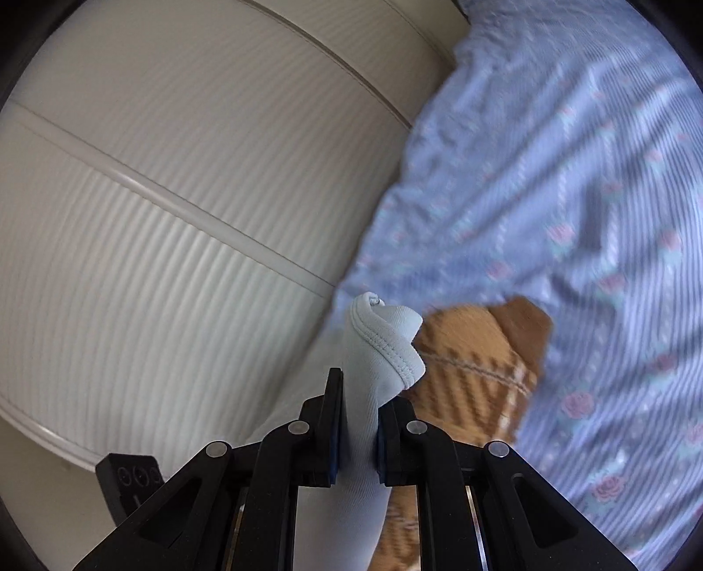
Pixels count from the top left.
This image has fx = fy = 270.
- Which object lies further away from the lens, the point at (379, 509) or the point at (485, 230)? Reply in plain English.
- Comparing the point at (379, 509) with the point at (485, 230), the object at greater depth is the point at (485, 230).
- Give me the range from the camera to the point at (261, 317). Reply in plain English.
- The point at (261, 317) is at a depth of 0.796 meters.
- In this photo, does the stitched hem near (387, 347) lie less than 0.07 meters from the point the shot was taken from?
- no
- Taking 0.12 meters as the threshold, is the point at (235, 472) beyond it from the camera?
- no
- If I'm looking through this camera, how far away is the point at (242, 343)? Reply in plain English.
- The camera is separated from the point at (242, 343) by 0.768 meters.
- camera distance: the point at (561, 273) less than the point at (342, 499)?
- no
